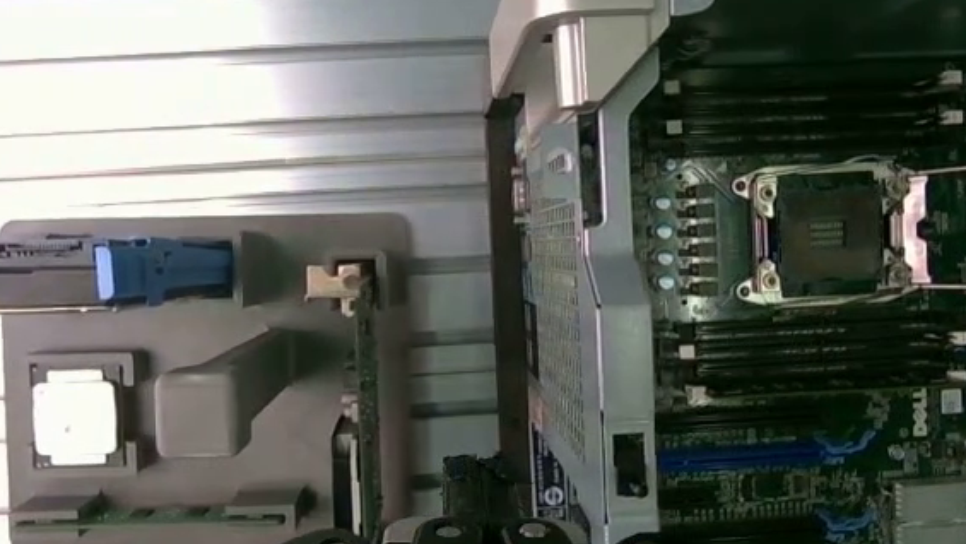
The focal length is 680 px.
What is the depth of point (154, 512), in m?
0.35
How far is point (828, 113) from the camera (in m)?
0.35
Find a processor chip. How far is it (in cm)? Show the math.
Pixel: (828, 221)
Edges: (828, 176), (831, 294)
Apparent size = √((831 − 828)² + (294 − 176)²) = 118 px
Actual size ≈ 6.3 cm
Depth = focal length × actual size ÷ apparent size = 680 × 6.3 ÷ 118 = 36.3 cm
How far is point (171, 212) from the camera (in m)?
0.37
